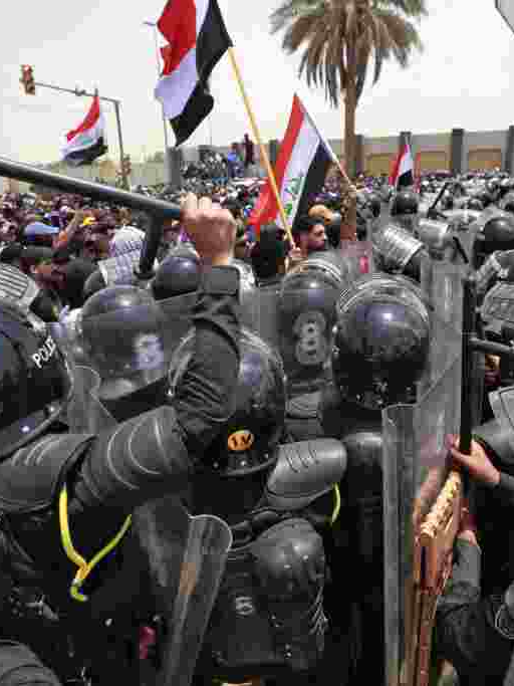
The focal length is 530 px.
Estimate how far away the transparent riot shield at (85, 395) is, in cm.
213.9
